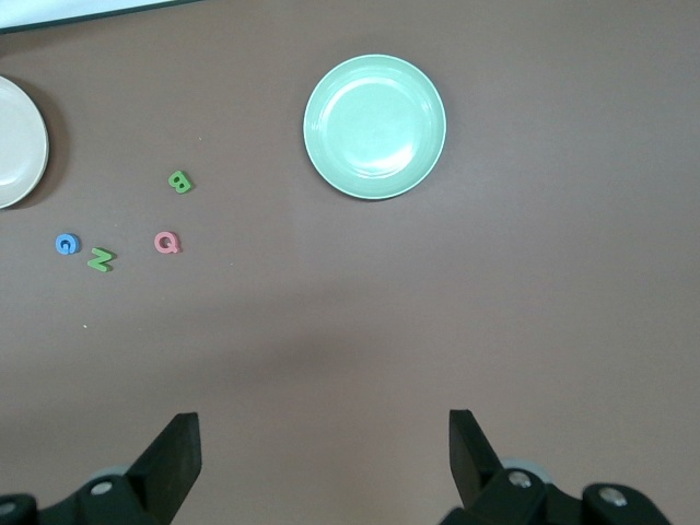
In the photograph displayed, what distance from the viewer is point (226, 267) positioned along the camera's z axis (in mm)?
637

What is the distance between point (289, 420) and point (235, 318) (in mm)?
178

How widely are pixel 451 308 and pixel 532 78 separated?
1.139ft

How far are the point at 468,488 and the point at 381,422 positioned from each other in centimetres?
55.1

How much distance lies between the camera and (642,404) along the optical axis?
0.625 meters

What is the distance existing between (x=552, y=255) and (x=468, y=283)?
12.8 cm

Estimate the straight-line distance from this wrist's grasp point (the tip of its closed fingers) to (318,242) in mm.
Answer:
474

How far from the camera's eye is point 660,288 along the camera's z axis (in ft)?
1.996

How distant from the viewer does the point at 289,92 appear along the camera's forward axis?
611 mm

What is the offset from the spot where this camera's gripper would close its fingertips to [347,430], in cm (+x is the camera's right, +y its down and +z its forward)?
(0.2, 19.6, 48.5)

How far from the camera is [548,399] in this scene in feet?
2.069

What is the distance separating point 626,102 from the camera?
0.589m

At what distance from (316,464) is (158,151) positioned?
0.534 meters

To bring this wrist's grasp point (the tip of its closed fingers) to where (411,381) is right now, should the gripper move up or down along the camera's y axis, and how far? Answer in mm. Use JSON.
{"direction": "down", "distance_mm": 116}

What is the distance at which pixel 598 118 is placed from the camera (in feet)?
1.944

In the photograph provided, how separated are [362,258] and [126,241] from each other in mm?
360

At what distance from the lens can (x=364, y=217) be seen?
0.621 m

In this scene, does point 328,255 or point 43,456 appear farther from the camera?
point 43,456

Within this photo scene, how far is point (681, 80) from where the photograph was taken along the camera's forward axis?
1.910 feet

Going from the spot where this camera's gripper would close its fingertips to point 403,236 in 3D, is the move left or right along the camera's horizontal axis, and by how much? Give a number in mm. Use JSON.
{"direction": "right", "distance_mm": 84}

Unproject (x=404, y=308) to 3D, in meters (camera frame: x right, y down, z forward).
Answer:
(0.076, 0.066, 0.629)

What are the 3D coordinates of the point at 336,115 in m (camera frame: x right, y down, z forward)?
(-0.023, -0.212, 0.602)

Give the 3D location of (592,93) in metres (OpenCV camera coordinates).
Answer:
(0.337, -0.240, 0.590)

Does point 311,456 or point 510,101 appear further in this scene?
point 311,456

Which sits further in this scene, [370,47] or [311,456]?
[311,456]
